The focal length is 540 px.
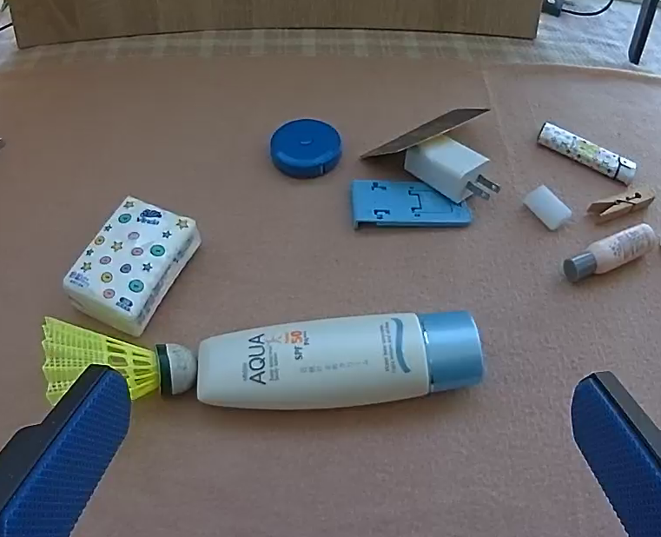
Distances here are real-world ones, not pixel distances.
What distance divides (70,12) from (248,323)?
1.274ft

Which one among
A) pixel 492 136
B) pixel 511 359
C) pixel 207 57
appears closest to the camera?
pixel 511 359

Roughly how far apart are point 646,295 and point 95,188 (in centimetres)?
38.2

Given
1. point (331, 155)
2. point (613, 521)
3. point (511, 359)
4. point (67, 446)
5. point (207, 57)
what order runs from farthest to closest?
point (207, 57)
point (331, 155)
point (511, 359)
point (613, 521)
point (67, 446)

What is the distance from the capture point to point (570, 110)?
1.327 ft

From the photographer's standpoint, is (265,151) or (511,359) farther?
(265,151)

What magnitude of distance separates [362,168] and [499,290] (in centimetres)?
12.8

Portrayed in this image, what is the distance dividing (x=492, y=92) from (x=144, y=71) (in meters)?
0.307

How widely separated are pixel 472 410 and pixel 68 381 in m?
0.199

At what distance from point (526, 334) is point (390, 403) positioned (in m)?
0.089

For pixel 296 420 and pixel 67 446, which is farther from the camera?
pixel 296 420

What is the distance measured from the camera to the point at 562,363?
278 mm

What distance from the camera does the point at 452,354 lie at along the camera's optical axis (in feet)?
0.834

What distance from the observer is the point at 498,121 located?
15.50 inches

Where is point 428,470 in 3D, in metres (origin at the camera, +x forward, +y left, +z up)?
(0.248, -0.047, -0.100)

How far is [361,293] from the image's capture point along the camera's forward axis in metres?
0.307

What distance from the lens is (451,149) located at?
340 mm

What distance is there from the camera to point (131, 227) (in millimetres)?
297

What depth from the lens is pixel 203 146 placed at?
1.240 feet

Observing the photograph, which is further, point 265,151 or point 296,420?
point 265,151

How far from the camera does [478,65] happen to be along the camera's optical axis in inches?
17.17

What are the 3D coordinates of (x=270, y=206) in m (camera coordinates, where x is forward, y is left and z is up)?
(0.344, 0.039, 0.040)

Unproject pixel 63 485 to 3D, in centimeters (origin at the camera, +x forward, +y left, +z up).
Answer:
(8.2, 4.8, -4.0)
